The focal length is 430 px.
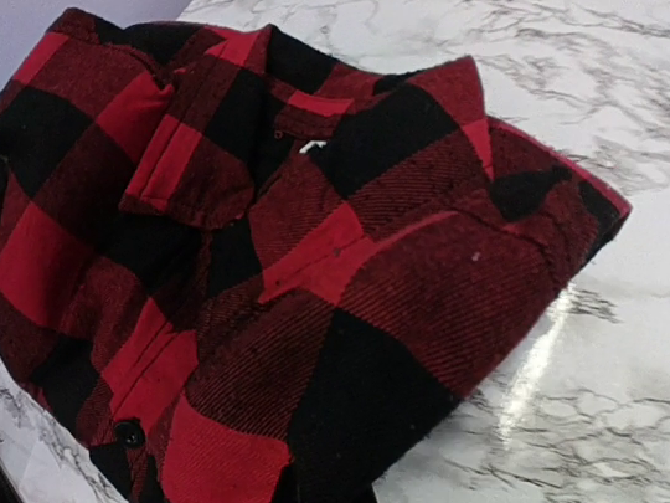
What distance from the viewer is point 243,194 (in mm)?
167

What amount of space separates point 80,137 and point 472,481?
9.81 inches

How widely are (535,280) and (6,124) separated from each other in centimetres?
18.1

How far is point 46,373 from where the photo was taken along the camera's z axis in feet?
0.482

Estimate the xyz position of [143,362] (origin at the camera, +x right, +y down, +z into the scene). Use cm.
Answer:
(-7.2, 4.1, 14.6)

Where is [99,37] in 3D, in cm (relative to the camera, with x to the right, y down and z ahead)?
(-10.0, -9.4, 15.0)

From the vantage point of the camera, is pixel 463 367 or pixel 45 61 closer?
pixel 463 367

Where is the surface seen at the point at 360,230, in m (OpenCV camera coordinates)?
(0.006, -0.005, 0.109)

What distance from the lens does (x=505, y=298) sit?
0.213 feet

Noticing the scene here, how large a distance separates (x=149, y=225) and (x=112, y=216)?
16 millimetres

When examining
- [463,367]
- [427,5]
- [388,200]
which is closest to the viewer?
[463,367]

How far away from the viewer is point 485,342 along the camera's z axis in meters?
0.065

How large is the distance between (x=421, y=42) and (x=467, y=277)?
322 millimetres

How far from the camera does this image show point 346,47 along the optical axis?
35.3 cm

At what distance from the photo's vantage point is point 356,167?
119 millimetres

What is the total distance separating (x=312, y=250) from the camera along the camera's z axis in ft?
0.384

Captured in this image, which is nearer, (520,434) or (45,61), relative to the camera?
(45,61)

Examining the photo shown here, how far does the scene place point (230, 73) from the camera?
17.4 centimetres

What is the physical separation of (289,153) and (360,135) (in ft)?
0.200

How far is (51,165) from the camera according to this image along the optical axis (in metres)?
0.132

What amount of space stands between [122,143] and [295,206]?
77 millimetres

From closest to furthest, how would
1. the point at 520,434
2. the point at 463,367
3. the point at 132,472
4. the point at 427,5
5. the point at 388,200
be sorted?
the point at 463,367, the point at 388,200, the point at 132,472, the point at 520,434, the point at 427,5

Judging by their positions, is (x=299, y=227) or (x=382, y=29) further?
(x=382, y=29)
